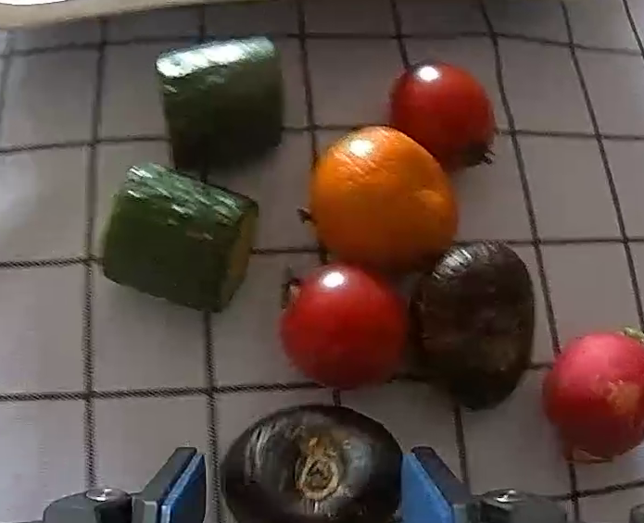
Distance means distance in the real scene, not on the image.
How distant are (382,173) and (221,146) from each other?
4.7 cm

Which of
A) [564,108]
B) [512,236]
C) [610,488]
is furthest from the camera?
[564,108]

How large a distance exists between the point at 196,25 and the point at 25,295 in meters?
0.113

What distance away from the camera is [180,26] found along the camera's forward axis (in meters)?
0.237

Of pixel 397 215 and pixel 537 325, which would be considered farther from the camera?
pixel 537 325

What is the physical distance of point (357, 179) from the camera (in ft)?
0.606

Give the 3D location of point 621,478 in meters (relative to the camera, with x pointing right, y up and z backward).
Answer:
(0.096, -0.067, -0.197)

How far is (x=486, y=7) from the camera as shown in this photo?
0.254 m

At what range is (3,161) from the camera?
211mm

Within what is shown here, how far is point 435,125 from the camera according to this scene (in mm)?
202

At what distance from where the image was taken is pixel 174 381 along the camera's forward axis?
19.3 centimetres

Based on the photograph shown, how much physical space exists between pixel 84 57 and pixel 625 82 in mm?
206

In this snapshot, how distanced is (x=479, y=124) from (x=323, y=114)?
0.177 ft

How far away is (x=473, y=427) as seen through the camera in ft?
0.649

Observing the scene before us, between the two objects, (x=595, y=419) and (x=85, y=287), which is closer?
(x=595, y=419)

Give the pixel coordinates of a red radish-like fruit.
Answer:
(604,394)

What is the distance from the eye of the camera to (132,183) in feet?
0.578

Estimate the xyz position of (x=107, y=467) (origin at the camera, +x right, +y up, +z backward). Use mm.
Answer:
(-61, -58, -182)

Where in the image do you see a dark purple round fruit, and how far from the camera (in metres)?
(313,494), 0.152 metres
